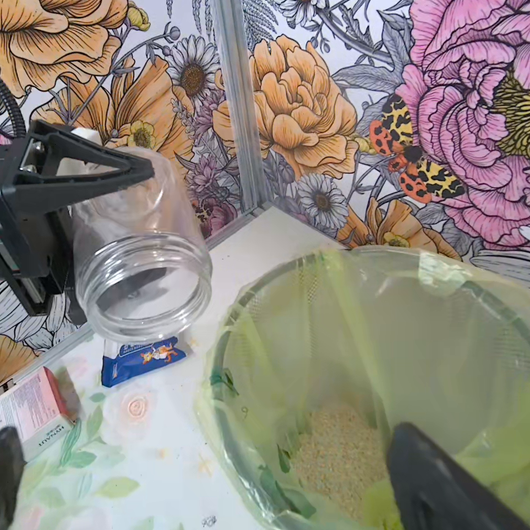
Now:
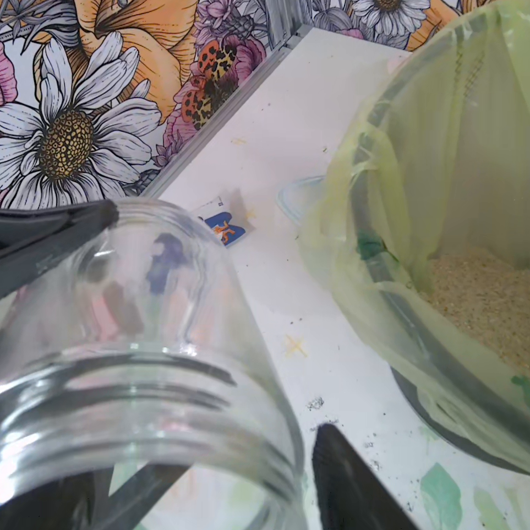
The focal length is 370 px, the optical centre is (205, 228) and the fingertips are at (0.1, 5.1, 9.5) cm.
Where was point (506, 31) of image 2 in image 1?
[326, 266]
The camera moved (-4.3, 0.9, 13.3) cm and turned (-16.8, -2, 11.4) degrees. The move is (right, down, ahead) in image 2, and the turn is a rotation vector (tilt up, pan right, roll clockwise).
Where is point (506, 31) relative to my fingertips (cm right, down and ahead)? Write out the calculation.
Match in image 1: (326, 266)
Lens distortion: small
Without the rotation = (326, 266) rotated by (16.8, 2, -11.4) degrees = (338, 130)
Disparity in x = 338 − 506 = -168 px
Pixels from centre = 338 − 205 = 133 px
Depth = (focal length × move right − pixels from centre × move ahead) / disparity = (370 × (-4.3) − 133 × 13.3) / (-168) = (-1591 − 1768.9) / (-168) = -3359.9 / (-168) = 20.0 cm
Right of the camera ≈ 16.3 cm
Down from the camera ≈ -10.0 cm
Offset = (right, down, depth) − fingertips = (16.3, -10.0, 20.0) − (0.1, 5.1, 9.5) = (16.2, -15.1, 10.5) cm
If I closed now, would that point be between the fingertips? no
